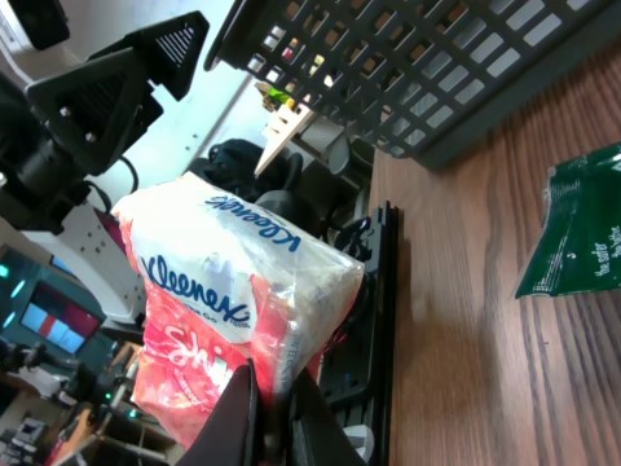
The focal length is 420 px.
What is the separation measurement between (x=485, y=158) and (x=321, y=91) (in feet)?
0.582

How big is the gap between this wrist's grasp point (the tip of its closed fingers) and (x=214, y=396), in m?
0.023

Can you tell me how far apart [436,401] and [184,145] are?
3.144 metres

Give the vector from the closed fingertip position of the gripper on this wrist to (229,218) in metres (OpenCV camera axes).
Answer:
(-0.011, -0.038, 0.005)

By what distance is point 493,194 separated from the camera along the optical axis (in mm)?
391

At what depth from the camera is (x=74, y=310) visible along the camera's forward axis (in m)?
3.272

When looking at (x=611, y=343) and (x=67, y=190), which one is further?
(x=67, y=190)

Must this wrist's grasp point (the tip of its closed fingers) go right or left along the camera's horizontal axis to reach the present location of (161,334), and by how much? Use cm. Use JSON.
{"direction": "left", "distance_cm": 3.6}

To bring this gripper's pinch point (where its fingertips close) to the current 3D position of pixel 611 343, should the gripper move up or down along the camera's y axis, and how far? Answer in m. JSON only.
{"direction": "down", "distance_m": 0.025}

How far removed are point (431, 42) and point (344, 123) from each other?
11.5cm

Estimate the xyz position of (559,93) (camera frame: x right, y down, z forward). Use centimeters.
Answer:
(22.2, -12.5, 39.4)

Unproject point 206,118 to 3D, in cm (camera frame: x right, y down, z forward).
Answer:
(-78.6, -86.1, 309.3)

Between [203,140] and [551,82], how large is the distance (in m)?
2.996

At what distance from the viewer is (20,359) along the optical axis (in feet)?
3.811

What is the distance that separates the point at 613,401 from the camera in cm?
22.1

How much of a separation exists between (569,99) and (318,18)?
230 millimetres

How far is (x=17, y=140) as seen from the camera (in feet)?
1.125

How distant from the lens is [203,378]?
109mm

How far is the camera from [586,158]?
301 mm

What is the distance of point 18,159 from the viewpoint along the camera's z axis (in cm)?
35.1

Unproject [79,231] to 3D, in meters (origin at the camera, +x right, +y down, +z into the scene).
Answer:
(-0.251, -0.002, 0.435)

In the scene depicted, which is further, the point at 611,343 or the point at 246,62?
the point at 246,62

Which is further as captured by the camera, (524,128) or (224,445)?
(524,128)

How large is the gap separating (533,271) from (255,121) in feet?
10.027

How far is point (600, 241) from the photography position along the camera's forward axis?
0.755ft

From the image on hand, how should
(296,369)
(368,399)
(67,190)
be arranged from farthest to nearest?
1. (67,190)
2. (368,399)
3. (296,369)

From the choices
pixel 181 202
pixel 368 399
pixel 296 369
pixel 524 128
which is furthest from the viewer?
pixel 524 128
